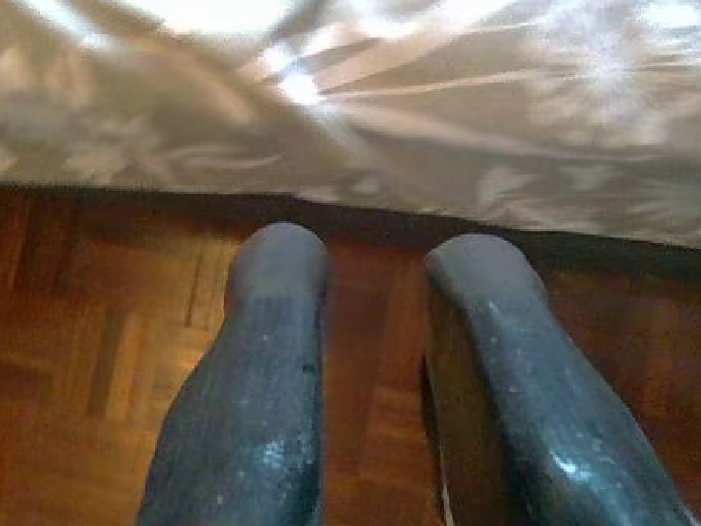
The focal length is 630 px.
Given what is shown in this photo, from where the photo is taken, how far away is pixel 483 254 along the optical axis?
92mm

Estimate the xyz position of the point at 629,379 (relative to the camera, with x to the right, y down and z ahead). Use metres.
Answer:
(0.304, 0.127, 0.688)

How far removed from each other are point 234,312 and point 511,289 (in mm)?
35

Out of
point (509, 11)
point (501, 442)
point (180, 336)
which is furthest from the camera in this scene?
point (180, 336)

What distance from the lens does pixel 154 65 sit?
294 mm

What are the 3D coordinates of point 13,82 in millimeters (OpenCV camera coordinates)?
(-184, -98, 323)

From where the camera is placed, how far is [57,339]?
2.476 feet

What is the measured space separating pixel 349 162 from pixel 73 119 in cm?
16.1

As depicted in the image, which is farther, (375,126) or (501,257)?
(375,126)

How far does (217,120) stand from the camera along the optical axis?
12.70 inches

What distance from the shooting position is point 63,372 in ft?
2.471

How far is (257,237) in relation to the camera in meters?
0.102

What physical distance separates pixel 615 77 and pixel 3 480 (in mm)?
824

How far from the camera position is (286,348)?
0.222 feet

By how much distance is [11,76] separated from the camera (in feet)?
1.049

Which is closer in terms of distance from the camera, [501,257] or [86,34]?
[501,257]

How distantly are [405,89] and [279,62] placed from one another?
0.060m

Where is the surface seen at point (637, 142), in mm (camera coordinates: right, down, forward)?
(137, -58, 296)

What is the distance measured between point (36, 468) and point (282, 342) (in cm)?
82.9

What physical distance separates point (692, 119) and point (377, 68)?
144 mm

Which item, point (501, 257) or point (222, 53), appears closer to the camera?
point (501, 257)

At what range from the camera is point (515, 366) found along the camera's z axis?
66mm

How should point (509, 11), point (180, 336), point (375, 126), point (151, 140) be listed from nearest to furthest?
point (509, 11) < point (375, 126) < point (151, 140) < point (180, 336)
